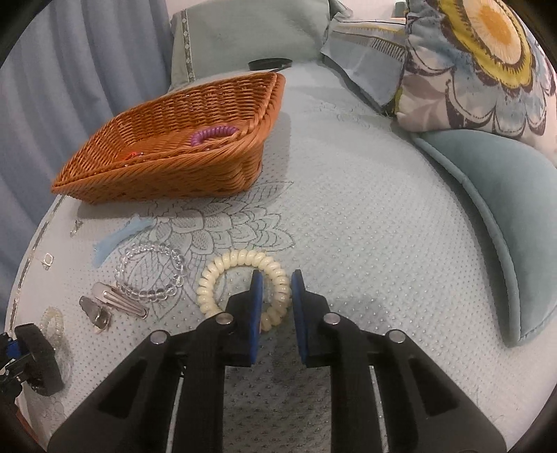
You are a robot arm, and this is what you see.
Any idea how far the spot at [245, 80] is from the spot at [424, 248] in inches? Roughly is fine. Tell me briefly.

~10in

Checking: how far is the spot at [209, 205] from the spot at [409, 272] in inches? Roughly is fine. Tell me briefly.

Somewhere around 6in.

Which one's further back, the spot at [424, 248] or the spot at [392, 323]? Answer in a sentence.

I'd go with the spot at [424, 248].

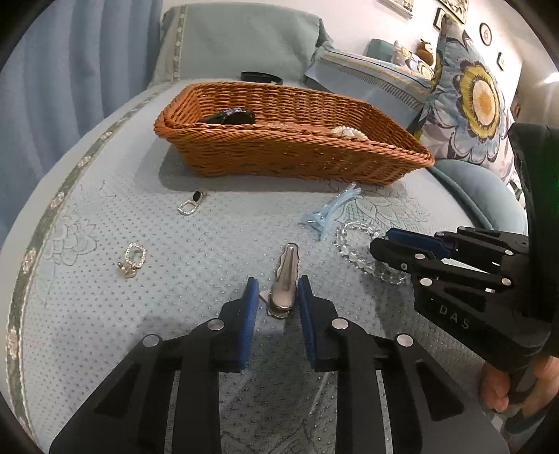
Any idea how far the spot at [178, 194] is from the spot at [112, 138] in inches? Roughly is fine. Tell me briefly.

~9in

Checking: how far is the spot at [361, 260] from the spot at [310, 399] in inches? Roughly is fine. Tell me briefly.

Somewhere around 4in.

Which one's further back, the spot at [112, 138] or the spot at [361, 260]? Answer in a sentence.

I'd go with the spot at [112, 138].

